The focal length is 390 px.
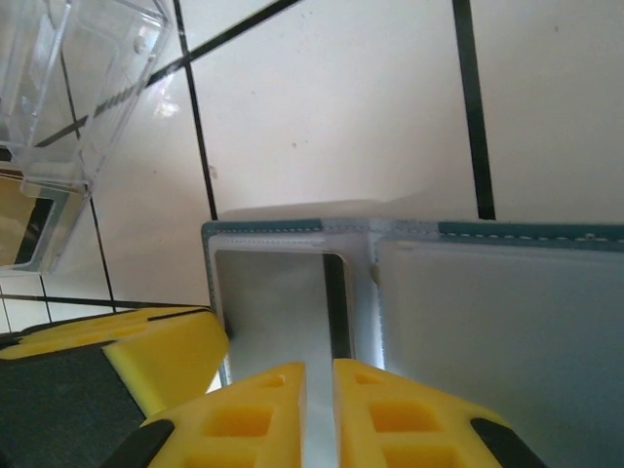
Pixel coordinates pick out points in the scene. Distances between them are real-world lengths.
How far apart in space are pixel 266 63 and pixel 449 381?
111 millimetres

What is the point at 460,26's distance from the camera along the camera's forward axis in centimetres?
9.0

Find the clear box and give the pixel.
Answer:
[69,106]

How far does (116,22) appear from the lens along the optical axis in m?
0.167

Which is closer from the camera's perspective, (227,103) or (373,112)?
(373,112)

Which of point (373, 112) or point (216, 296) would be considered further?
point (216, 296)

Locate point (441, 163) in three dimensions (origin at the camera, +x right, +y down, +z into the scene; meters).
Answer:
(0.033, -0.019, 0.098)

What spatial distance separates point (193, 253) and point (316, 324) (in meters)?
0.070

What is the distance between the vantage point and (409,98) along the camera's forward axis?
0.327ft

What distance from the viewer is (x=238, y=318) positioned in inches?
5.63

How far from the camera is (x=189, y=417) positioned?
0.065 m

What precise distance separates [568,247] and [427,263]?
3.3 cm

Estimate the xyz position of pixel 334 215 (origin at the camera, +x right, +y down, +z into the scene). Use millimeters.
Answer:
(7, -7, 119)

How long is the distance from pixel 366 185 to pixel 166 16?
10.8 cm

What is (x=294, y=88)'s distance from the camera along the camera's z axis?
120 mm

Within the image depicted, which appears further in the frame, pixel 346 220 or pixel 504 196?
pixel 346 220

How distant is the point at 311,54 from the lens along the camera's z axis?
11.4 centimetres

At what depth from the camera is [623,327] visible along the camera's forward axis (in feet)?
0.264
